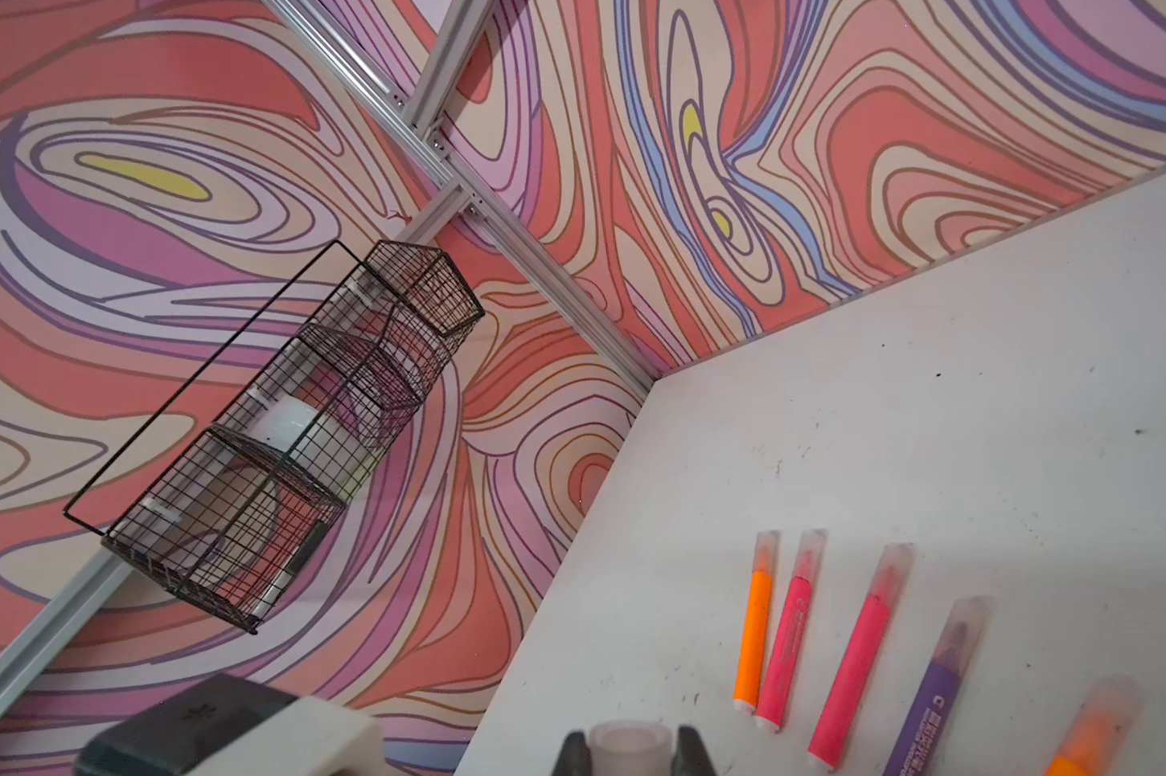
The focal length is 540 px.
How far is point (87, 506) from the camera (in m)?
0.487
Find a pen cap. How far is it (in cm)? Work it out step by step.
Pixel: (1114, 702)
Opposite edges: (1079, 765), (1127, 677)
Size in the image = √((1127 - 1079)² + (765 - 677)²) = 100 px
Real size ≈ 4.3 cm
Distance from the camera = focal length × real size / size in the image = 540 × 4.3 / 100 = 23.2 cm
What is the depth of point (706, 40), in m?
0.498
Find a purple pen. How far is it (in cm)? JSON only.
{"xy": [909, 759], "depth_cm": 27.3}
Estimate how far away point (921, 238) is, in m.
0.536
